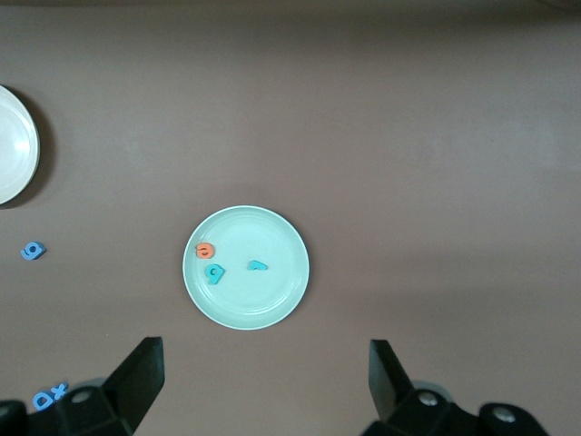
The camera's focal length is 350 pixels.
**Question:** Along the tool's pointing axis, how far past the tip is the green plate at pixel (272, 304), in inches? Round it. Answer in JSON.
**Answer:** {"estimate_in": 16}

